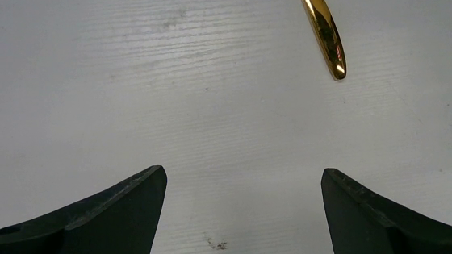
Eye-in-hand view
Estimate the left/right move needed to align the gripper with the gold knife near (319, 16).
It's 2.2 inches to the right.

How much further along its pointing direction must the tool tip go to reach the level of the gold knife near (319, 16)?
6.0 inches forward.

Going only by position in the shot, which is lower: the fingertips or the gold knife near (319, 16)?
In the shot, the fingertips appear lower than the gold knife near (319, 16).

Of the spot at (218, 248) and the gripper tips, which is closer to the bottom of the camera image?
The spot at (218, 248) is closer to the bottom edge than the gripper tips.

